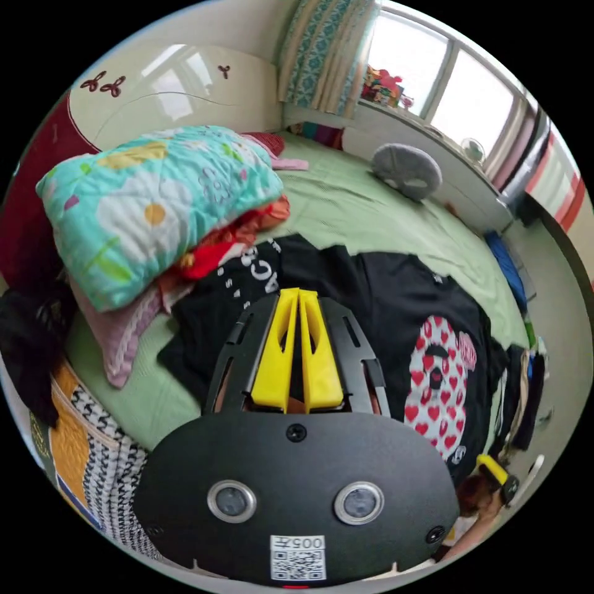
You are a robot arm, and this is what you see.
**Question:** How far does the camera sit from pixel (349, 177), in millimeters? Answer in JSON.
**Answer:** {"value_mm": 719}

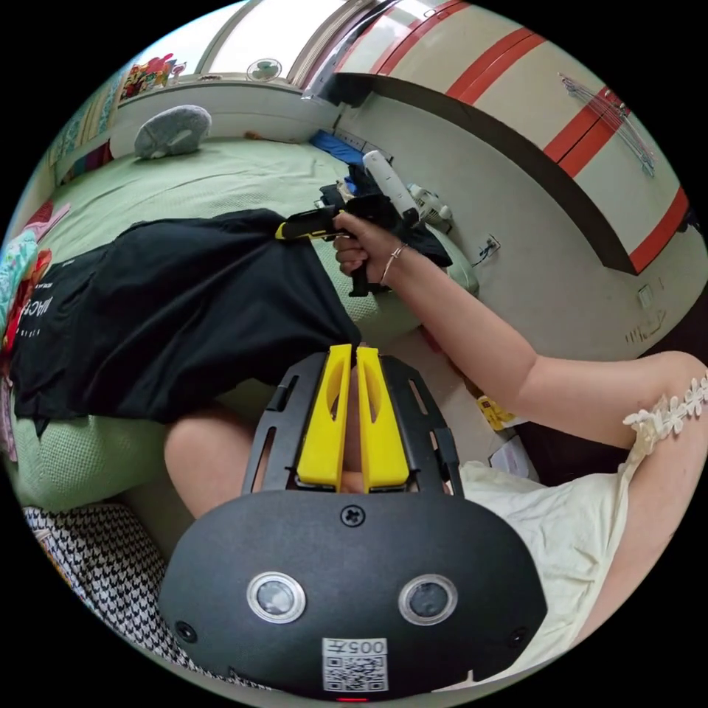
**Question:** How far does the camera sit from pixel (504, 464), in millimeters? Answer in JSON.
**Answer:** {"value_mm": 1214}

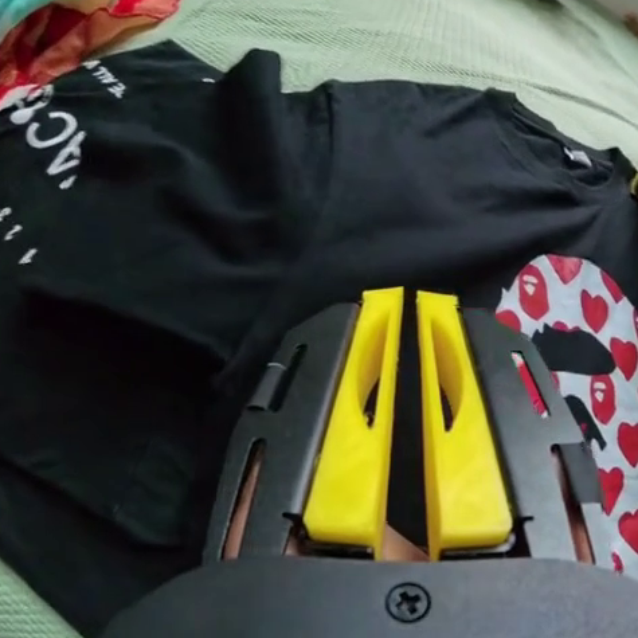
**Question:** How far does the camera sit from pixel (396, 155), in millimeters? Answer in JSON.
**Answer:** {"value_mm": 264}

